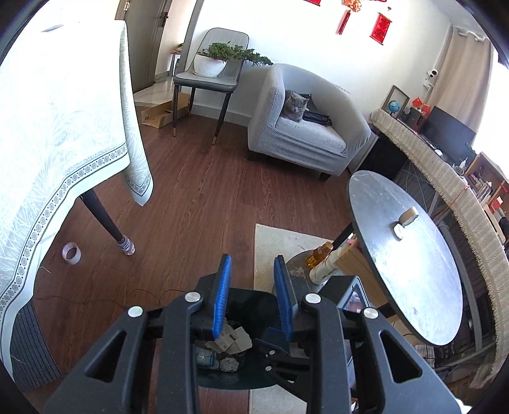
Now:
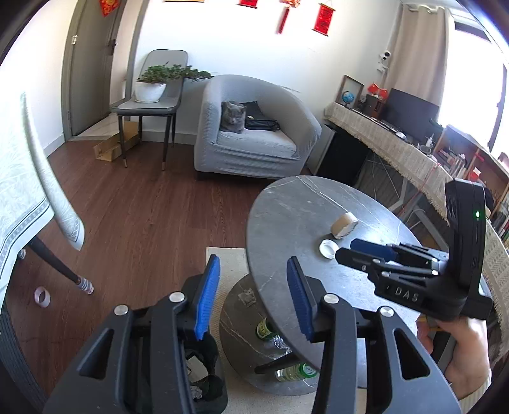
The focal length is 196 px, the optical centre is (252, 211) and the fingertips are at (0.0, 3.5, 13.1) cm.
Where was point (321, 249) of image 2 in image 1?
[395, 231]
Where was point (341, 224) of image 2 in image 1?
[408, 214]
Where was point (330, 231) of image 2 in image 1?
[398, 219]
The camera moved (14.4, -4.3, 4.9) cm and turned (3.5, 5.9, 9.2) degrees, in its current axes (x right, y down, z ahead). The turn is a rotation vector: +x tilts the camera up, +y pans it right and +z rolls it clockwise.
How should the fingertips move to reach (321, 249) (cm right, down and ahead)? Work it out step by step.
In image 1: (395, 231)
Lens distortion: too large to triangulate
Estimated depth ≈ 27.8 cm
Right of the camera ≈ 10.4 cm
Down from the camera ≈ 5.8 cm
From the fingertips = (right, down, depth) − fingertips = (10.4, 5.8, 27.8) − (0.0, 3.5, 13.1) = (10.4, 2.3, 14.7) cm
Between the fingers? no
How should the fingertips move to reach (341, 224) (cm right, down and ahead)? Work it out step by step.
In image 1: (408, 214)
Lens distortion: too large to triangulate
Estimated depth ≈ 28.8 cm
Right of the camera ≈ 14.1 cm
Down from the camera ≈ 2.1 cm
From the fingertips = (right, down, depth) − fingertips = (14.1, 2.1, 28.8) − (0.0, 3.5, 13.1) = (14.1, -1.4, 15.7) cm
Between the fingers? no
